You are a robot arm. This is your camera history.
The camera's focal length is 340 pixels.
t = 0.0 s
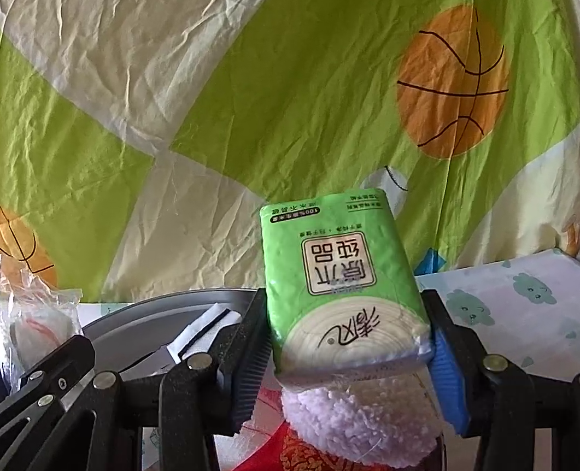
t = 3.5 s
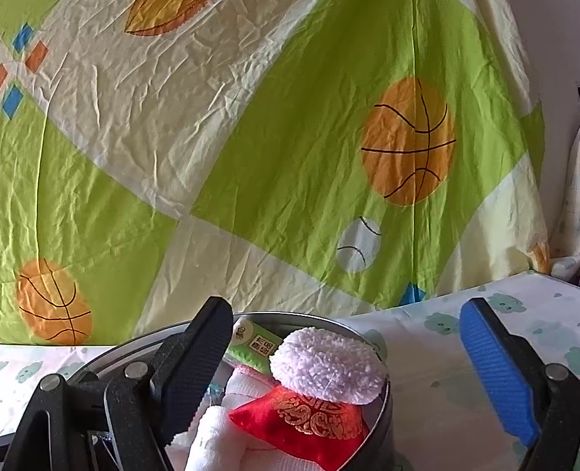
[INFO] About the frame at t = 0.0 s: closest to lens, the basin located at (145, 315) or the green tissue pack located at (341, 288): The green tissue pack.
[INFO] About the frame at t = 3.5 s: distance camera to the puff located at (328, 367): 0.181m.
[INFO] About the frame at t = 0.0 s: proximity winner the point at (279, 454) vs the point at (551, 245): The point at (279, 454).
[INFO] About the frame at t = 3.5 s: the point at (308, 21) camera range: 0.347m.
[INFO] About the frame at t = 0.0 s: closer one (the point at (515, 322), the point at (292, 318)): The point at (292, 318).
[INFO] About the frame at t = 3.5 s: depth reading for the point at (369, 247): 0.421m.
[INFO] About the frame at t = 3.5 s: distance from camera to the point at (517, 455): 0.148m.
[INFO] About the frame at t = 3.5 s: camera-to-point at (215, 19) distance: 0.344m.
